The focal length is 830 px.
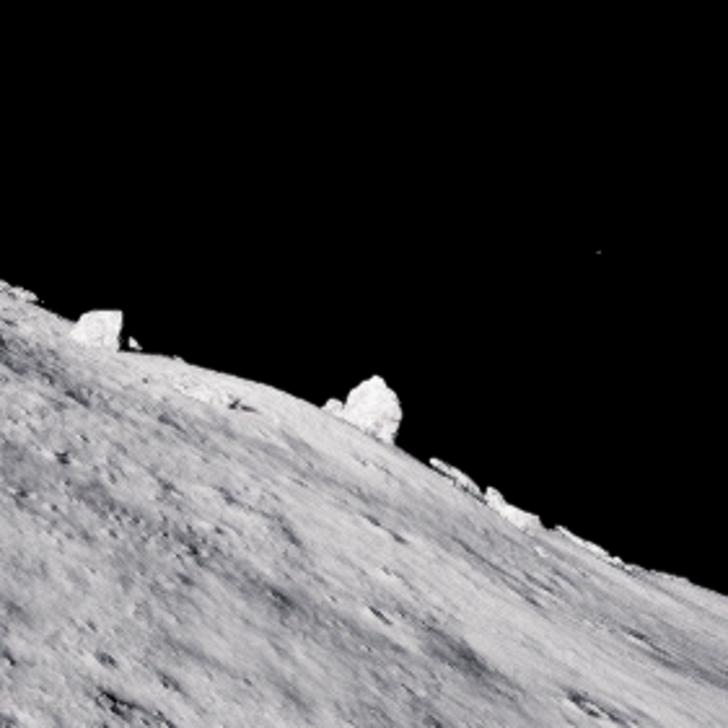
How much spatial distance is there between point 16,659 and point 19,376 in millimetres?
19334

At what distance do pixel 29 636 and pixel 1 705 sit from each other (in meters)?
1.88

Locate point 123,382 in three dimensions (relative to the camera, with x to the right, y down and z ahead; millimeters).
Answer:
(-10433, 1030, 36054)

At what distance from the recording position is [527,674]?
17037 millimetres

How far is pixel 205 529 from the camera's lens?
61.0ft

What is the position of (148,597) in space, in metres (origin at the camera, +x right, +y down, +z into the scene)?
(-3.58, 3.96, 13.48)

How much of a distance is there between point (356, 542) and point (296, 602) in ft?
23.6

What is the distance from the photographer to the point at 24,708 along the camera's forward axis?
891cm

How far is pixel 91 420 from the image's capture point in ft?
83.0

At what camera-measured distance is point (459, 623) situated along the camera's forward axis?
19078 millimetres

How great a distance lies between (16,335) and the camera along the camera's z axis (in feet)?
130

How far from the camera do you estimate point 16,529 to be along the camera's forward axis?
1421 centimetres

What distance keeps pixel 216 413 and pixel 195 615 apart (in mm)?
23002

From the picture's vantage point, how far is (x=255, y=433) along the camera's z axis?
1378 inches

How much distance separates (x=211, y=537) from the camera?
18157mm

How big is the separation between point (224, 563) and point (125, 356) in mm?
30856

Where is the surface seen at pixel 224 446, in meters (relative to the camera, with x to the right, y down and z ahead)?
(-5.12, 3.22, 30.17)
